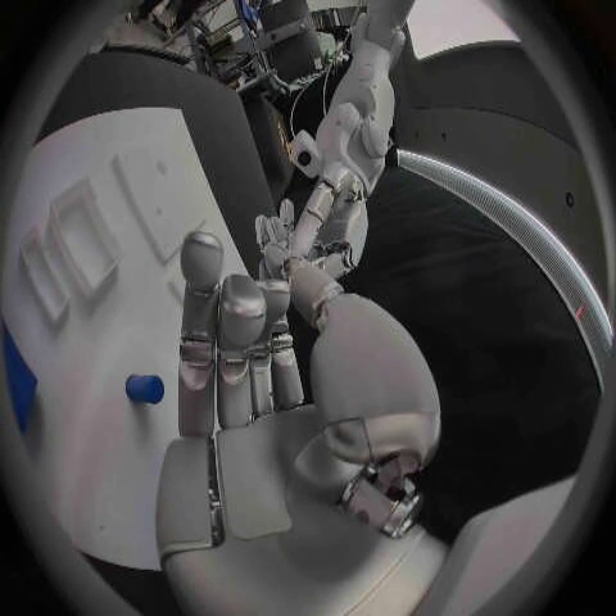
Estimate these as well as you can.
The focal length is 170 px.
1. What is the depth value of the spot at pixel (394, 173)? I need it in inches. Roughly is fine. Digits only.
72
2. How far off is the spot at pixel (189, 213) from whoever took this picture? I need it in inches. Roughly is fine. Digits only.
8
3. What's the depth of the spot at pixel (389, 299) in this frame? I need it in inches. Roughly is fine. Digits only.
33
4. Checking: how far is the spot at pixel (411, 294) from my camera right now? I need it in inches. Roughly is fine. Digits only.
32
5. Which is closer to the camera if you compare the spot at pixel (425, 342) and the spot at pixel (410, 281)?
spot at pixel (425, 342)
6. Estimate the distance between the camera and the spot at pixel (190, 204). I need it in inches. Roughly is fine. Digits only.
8
